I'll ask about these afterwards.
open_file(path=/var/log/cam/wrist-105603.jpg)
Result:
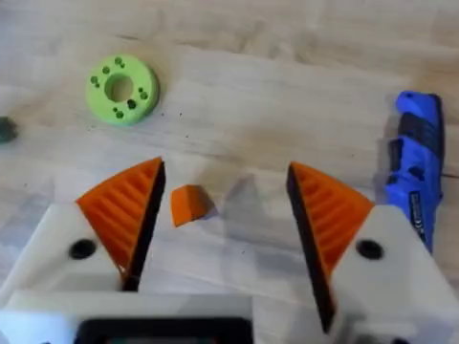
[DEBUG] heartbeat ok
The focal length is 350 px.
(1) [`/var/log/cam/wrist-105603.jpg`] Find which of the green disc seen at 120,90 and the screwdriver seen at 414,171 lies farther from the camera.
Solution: The green disc
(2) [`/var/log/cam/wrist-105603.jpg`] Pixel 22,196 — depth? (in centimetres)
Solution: Approx. 45.5 centimetres
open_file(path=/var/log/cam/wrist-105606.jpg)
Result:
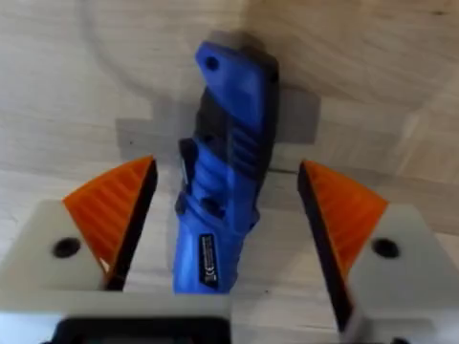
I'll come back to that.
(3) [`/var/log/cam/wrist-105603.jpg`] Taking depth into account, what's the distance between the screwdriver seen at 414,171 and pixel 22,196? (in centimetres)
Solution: Approx. 47.5 centimetres
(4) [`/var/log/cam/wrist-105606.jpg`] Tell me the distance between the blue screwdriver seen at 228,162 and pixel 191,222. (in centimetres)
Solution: Approx. 4.9 centimetres
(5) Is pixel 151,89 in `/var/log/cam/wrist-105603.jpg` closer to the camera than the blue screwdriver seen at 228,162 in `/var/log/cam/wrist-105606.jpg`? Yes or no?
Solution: No
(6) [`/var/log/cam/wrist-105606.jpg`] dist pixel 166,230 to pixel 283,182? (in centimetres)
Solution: Approx. 9.8 centimetres
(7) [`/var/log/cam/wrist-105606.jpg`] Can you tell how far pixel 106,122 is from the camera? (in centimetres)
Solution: Approx. 22.4 centimetres
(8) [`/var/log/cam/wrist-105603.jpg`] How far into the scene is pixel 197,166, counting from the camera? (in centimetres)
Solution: Approx. 43.3 centimetres
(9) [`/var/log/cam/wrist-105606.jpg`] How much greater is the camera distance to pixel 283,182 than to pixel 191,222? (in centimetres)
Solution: Approx. 3.4 centimetres
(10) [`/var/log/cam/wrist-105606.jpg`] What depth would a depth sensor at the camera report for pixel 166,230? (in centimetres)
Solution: Approx. 27.5 centimetres
